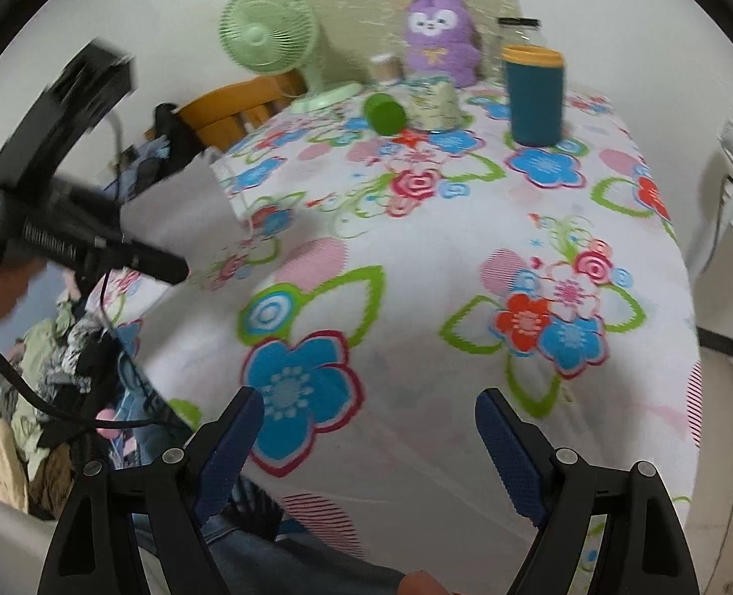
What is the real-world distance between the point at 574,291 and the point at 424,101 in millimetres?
269

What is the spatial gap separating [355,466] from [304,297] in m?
0.120

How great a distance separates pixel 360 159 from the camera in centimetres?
33.0

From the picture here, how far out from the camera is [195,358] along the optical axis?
206 mm

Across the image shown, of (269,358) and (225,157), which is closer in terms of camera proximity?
(269,358)

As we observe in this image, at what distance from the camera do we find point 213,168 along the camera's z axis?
0.167m

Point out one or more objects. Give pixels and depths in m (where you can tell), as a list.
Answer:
- wooden chair [234,111]: 0.803 m
- green fan [269,30]
- patterned cup [432,102]: 0.299 m
- purple plush toy [439,34]
- tablecloth [421,266]: 0.200 m

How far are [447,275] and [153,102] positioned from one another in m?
1.465

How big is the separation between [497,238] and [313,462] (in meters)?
0.180

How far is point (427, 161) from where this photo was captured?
0.287m

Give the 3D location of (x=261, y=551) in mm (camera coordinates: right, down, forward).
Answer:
(-111, 265, 231)

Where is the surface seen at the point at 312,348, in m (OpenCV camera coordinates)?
(-0.032, 0.030, 0.183)

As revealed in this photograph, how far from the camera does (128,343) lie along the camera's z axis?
0.810 ft

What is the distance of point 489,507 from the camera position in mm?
103

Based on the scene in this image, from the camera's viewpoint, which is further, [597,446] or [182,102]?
[182,102]

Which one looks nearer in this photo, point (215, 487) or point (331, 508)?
point (215, 487)

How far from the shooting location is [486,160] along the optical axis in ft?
0.875

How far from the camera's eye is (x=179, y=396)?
0.614 ft
